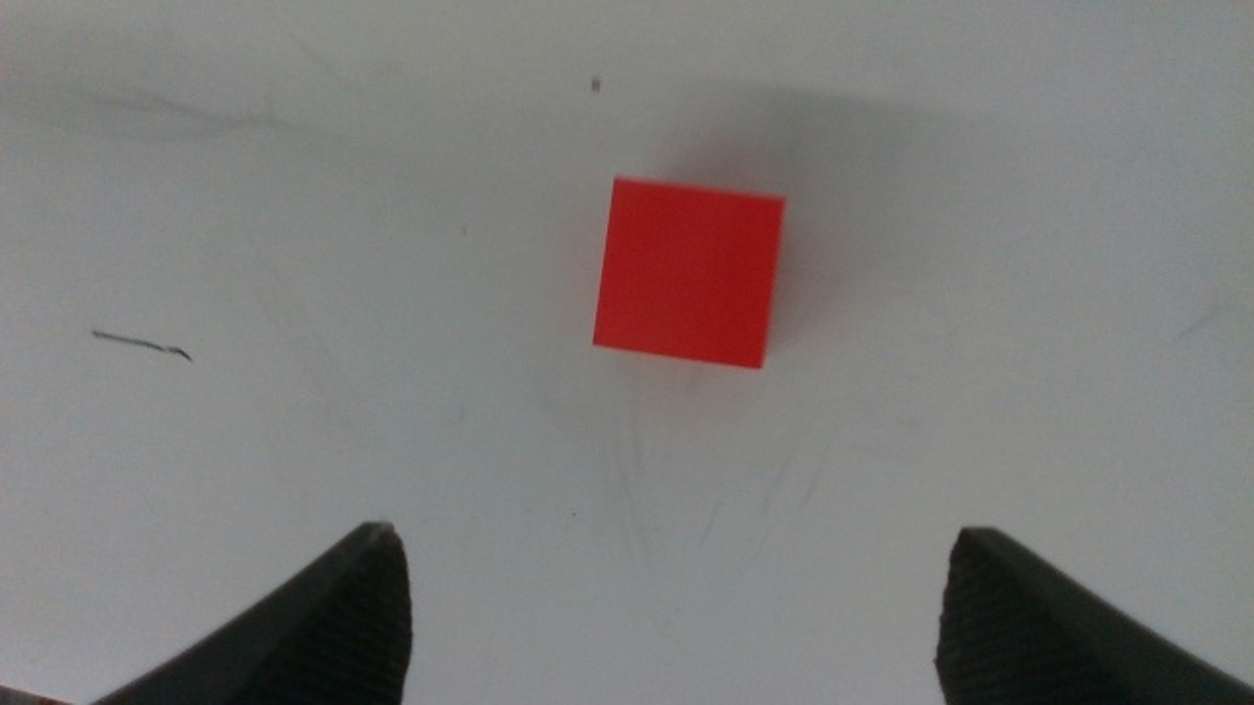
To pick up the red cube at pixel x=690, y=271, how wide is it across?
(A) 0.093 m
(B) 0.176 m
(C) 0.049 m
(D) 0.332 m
C
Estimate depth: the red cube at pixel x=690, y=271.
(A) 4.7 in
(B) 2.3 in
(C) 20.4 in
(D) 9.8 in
D
